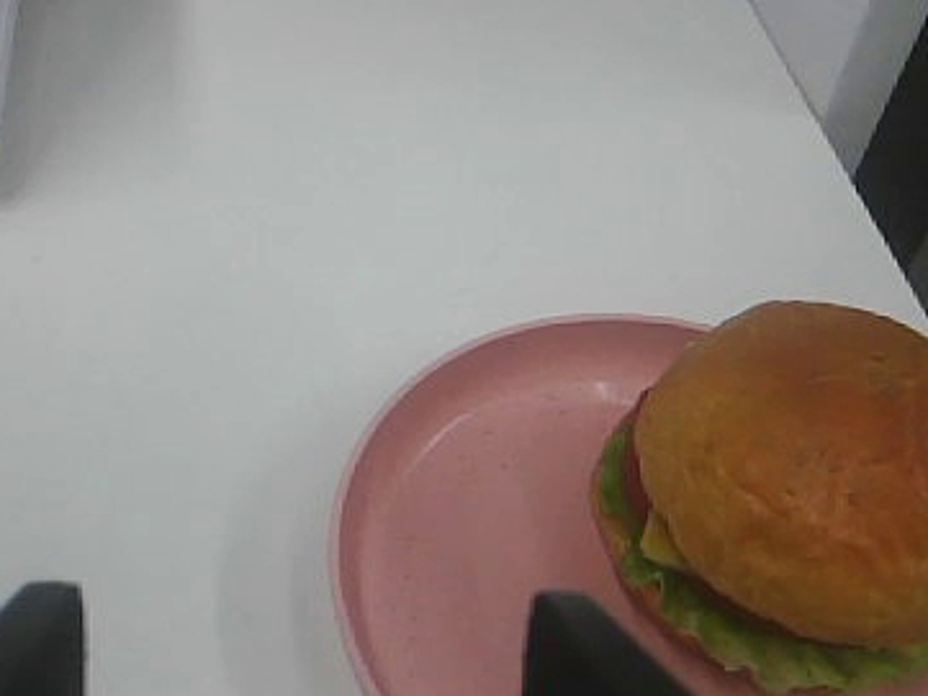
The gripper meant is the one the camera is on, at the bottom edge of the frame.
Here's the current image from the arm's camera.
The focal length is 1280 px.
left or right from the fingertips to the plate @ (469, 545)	Right
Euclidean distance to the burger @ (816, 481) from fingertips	25 cm
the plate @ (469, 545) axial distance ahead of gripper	26 cm
